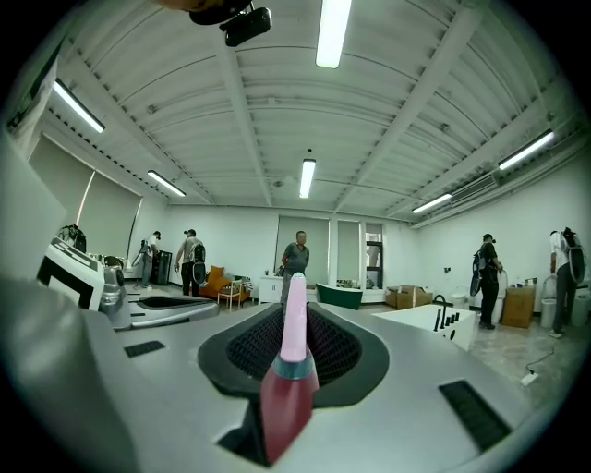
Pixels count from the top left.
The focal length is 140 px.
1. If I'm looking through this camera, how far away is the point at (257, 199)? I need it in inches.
I'd say 154.6 inches.
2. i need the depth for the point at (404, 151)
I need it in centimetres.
The point at (404, 151) sits about 171.7 centimetres away.
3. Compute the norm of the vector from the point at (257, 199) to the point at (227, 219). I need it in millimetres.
Somewhere around 1121 millimetres.
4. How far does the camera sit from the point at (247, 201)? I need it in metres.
Maybe 3.915 metres.
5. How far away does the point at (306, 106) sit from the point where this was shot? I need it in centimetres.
It's roughly 131.5 centimetres from the lens.
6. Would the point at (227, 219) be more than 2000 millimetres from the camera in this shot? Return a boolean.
true
